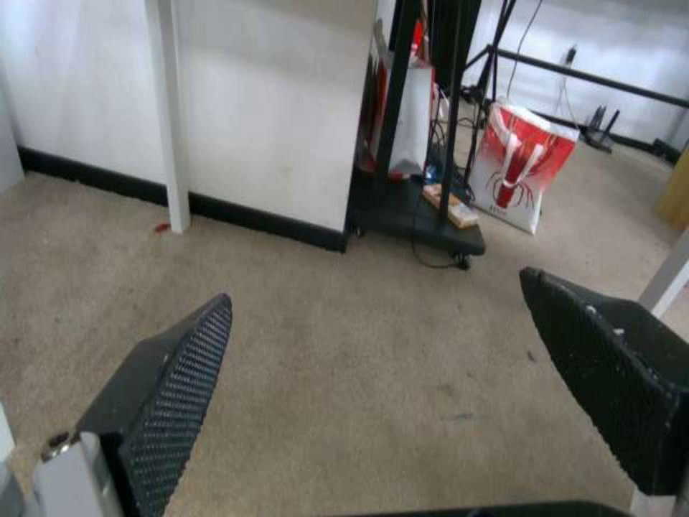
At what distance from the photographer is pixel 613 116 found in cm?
256.4

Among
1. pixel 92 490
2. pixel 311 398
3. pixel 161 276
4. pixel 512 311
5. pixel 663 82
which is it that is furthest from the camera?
pixel 663 82

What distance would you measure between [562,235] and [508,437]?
924 millimetres

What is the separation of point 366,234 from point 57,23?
838 millimetres

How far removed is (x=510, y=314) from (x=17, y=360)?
1046 mm

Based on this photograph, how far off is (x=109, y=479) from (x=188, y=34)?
2.839 feet

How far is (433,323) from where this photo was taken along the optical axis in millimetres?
838

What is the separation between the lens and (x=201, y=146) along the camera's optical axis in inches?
34.31

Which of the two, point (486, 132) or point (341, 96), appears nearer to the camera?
point (341, 96)

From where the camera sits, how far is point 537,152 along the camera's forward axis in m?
1.173

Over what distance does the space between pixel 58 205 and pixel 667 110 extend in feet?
11.806

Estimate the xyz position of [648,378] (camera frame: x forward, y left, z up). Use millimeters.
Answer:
(68, -59, -16)

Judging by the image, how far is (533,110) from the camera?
8.718 ft

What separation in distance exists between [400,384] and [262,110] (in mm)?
559

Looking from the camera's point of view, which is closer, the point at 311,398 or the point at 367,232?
the point at 311,398

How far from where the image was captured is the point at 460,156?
1.670m

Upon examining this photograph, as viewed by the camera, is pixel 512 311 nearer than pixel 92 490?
No

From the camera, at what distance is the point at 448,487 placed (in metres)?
0.572

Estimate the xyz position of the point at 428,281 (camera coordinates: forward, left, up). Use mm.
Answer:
(949, -228, -31)

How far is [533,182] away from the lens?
47.32 inches

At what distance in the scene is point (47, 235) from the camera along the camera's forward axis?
0.789 m

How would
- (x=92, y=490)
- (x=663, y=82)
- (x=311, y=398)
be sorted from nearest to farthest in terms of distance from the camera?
(x=92, y=490) → (x=311, y=398) → (x=663, y=82)

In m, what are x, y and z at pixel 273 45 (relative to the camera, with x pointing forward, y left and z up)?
(0.759, 0.156, 0.363)
